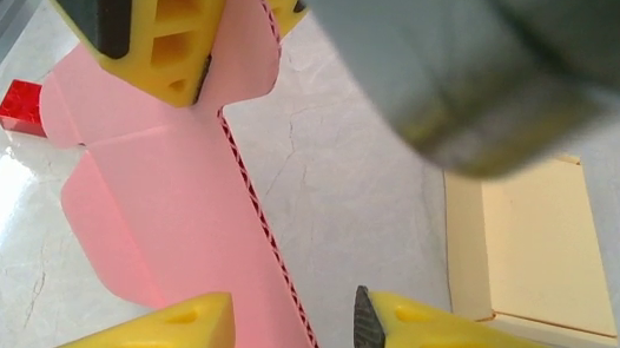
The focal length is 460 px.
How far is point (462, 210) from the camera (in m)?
0.371
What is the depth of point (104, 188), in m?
0.217
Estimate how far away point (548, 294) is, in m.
0.331
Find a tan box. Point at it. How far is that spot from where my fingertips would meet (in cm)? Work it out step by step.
Where the fingertips would meet: pixel (298, 314), depth ≈ 9.3 cm
Tan box: pixel (526, 267), depth ≈ 33.6 cm
Forward = object depth − fingertip depth = 33.6 − 9.3 = 24.3 cm
Right of the fingertips ≈ 17.0 cm
Down from the fingertips ≈ 5.8 cm
Total distance = √(forward² + right² + down²) = √(24.3² + 17.0² + 5.8²) = 30.2 cm
